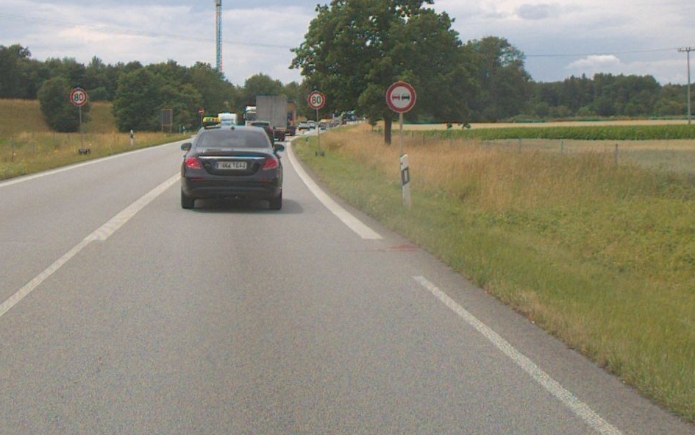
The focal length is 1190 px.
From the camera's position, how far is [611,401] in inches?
269

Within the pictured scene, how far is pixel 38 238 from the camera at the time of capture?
50.4 feet

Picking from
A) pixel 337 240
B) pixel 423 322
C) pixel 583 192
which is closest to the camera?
pixel 423 322

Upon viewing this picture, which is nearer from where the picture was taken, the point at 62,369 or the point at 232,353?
the point at 62,369

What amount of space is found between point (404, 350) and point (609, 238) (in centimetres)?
1106

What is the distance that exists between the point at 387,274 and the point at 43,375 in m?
5.48

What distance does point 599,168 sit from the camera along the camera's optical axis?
29.7 m

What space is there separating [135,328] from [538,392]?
3.21 meters

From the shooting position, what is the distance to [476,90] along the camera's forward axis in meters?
75.6

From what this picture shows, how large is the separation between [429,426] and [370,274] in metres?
5.96

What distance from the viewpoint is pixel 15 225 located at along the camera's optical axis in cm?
1744

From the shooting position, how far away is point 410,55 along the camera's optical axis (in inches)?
2844

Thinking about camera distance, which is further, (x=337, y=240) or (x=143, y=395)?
(x=337, y=240)

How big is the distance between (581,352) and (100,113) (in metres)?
46.1

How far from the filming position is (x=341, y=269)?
1263cm

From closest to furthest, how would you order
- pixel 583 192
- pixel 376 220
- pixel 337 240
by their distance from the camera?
pixel 337 240 < pixel 376 220 < pixel 583 192

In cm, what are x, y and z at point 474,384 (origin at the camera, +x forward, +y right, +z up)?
(721, 74, -93)

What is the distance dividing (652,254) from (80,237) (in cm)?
770

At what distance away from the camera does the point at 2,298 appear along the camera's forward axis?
10124 millimetres

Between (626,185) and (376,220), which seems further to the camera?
(626,185)

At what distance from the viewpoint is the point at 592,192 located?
26.4m

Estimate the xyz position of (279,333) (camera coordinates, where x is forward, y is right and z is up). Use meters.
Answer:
(8.70, -0.50, -0.80)

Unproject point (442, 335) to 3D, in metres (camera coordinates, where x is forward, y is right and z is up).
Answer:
(8.78, 0.68, -0.81)
